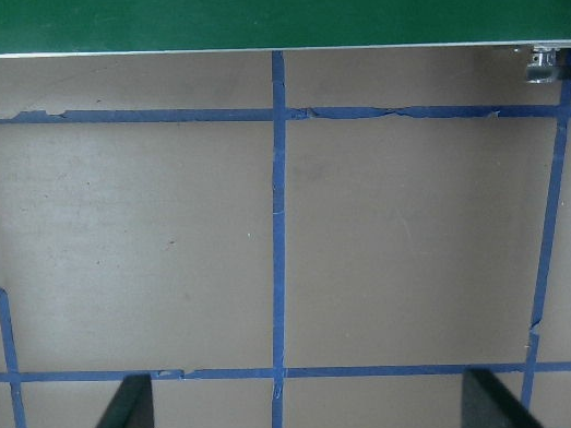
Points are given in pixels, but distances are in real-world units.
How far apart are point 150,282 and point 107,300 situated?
1.67 inches

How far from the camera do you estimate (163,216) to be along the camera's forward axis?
0.430 meters

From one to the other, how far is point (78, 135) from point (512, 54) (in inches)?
14.15

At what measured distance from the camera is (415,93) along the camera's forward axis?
412mm

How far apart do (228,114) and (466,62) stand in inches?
7.75

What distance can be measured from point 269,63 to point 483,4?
0.525 feet

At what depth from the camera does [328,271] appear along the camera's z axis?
1.478 feet

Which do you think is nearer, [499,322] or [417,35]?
[417,35]

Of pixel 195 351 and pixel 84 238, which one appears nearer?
pixel 84 238

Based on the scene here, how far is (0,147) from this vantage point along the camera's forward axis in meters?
0.407

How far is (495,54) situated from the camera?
1.332ft

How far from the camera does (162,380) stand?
1.550 ft

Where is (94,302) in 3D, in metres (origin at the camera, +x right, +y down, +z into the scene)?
(-0.170, 0.079, 0.448)

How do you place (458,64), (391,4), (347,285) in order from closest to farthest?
(391,4) < (458,64) < (347,285)

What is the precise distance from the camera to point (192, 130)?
0.411m

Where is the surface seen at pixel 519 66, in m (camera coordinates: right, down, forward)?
(0.189, -0.120, 0.410)

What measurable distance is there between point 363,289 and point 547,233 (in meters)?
0.169

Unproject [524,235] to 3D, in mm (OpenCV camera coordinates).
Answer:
(210, 19, 450)

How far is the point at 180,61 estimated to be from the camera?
396 mm

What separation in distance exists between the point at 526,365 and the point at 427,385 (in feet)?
0.312

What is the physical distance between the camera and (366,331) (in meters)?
0.468

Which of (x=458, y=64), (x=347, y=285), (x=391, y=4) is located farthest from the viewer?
(x=347, y=285)

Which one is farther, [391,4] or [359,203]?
[359,203]
